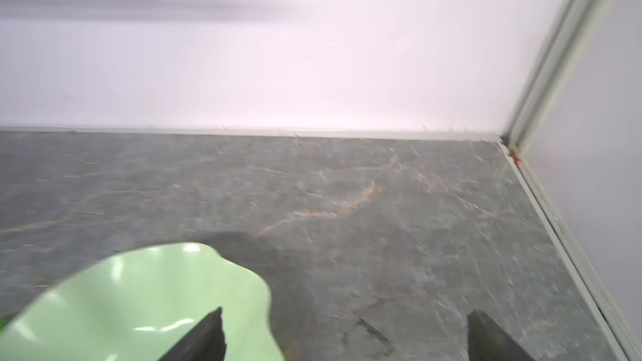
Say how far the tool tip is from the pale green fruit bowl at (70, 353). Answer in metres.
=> 0.286
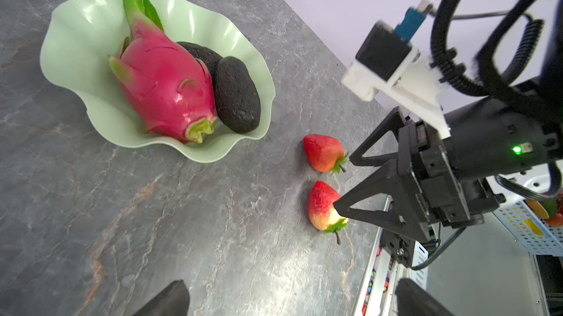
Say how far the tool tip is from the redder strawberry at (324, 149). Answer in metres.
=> 0.254
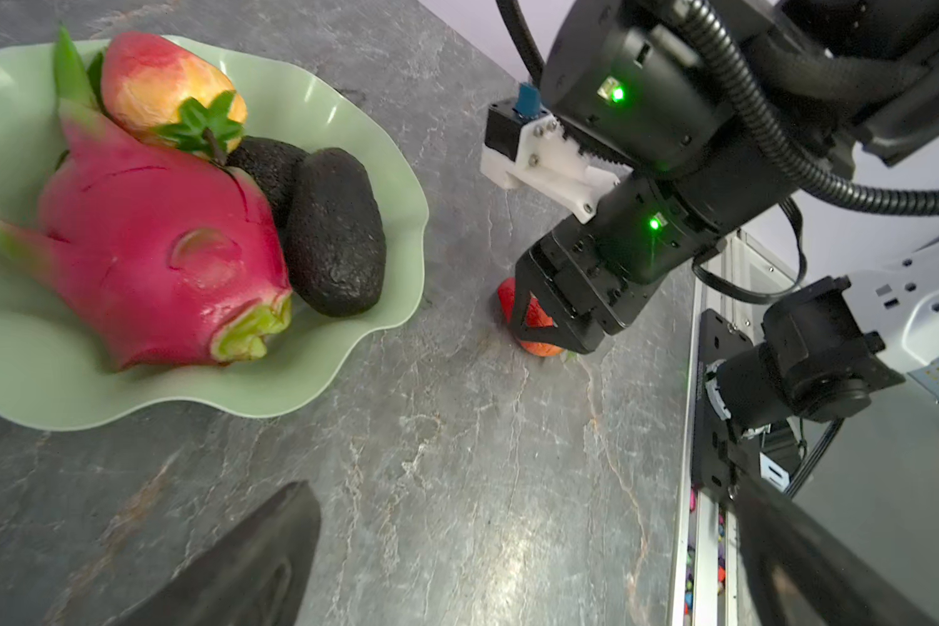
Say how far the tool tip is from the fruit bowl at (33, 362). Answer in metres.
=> 0.196
